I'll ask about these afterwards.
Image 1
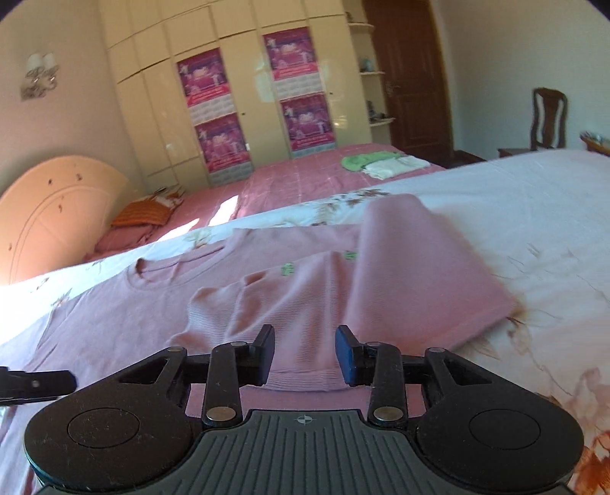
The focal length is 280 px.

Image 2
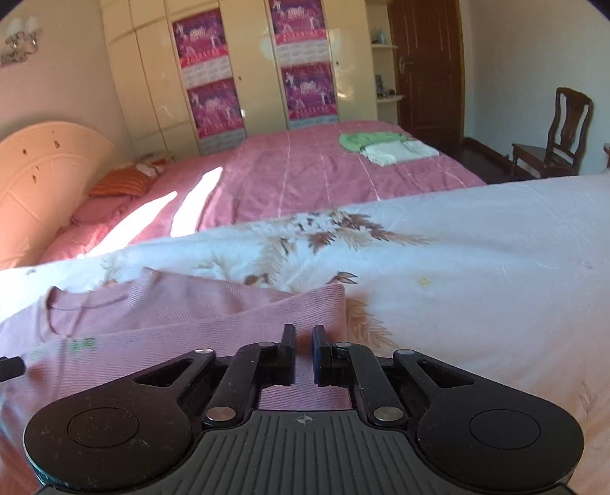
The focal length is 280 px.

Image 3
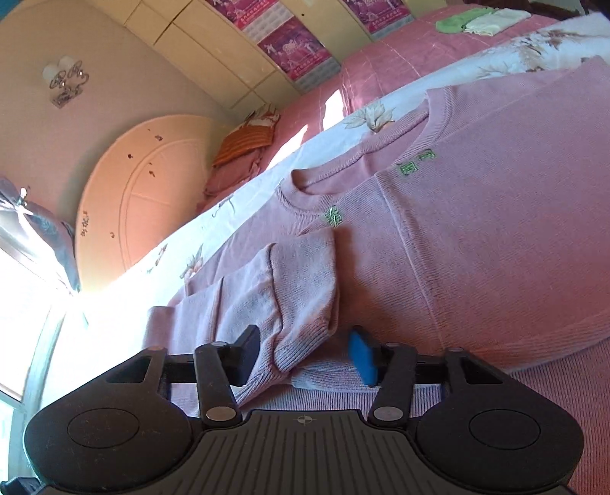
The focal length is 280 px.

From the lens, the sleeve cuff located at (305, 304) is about 0.18 m away.
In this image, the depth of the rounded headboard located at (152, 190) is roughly 1.25 m.
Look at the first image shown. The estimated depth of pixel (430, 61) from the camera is 2.26 m.
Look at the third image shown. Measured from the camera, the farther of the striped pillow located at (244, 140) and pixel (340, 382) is the striped pillow located at (244, 140).
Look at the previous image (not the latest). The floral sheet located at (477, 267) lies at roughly 0.20 m from the camera.
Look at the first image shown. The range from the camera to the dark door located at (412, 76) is 2.36 m.
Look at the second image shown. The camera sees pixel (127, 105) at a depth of 1.71 m.
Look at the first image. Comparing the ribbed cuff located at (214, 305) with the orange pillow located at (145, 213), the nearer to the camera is the ribbed cuff.
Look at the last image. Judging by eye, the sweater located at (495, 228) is 0.13 m from the camera.
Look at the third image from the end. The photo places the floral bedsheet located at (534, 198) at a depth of 0.28 m.
